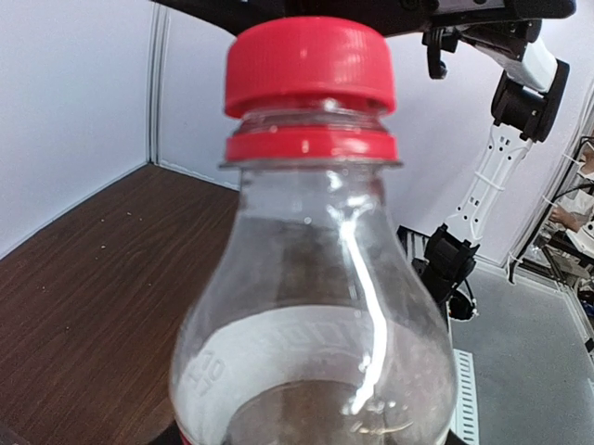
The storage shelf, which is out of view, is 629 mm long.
**Question:** The red cap @ 309,65 or the surface at 458,135, which one's closer?
**Answer:** the red cap @ 309,65

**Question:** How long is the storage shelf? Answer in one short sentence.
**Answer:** The storage shelf is 629 mm long.

**Question:** I'd like the distance from the camera to the surface at 127,50. (in m)
**Answer:** 0.572 meters

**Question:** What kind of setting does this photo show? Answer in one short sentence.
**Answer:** It looks like a robot workspace with pale walls and a robot arm in the background.

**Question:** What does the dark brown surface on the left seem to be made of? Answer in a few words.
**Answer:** Wood or wood-look material

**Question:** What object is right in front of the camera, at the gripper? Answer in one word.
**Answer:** Bottle

**Question:** Assess if the surface at 137,252 is at a larger distance from the camera than the surface at 189,99.
**Answer:** no

